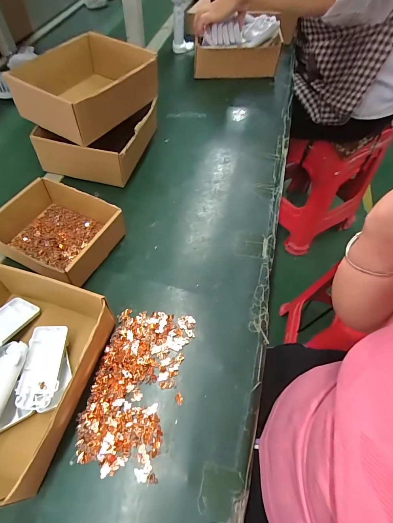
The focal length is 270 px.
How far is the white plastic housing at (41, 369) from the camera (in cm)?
32.2
